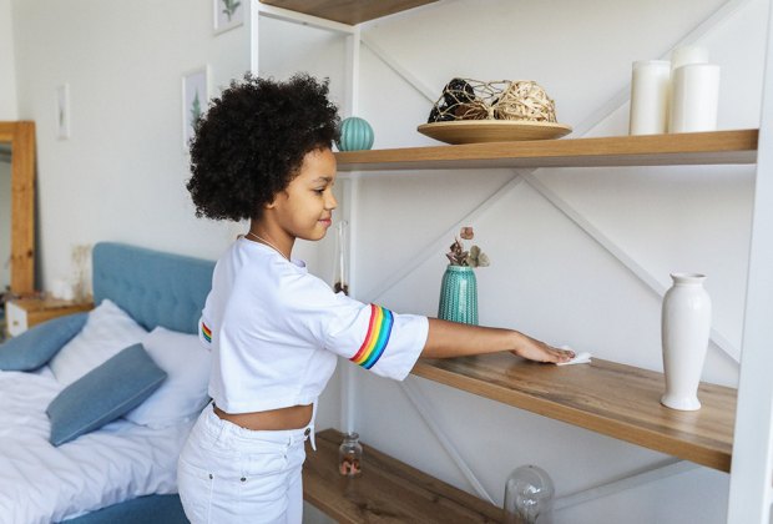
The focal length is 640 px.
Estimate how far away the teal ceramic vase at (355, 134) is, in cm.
167.7
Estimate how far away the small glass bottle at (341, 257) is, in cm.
187.0
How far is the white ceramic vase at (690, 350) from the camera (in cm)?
101.8
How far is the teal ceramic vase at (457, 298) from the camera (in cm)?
148.3
